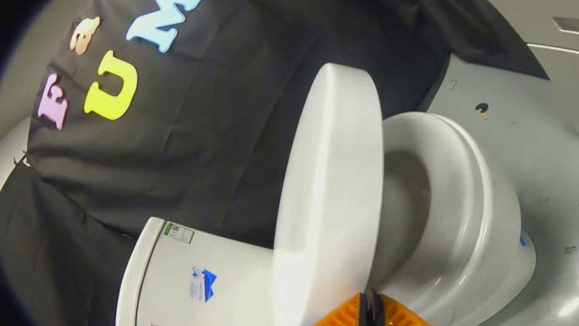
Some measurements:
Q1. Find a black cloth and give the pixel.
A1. (214,85)

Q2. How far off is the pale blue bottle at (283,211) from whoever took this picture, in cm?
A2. not found

